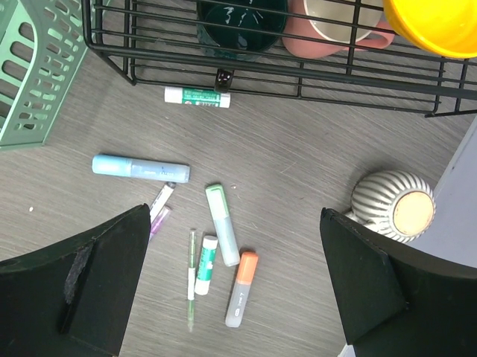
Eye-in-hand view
### Side offset from my fingertips to the orange highlighter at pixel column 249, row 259 (centimetres)?
1.6 cm right, roughly.

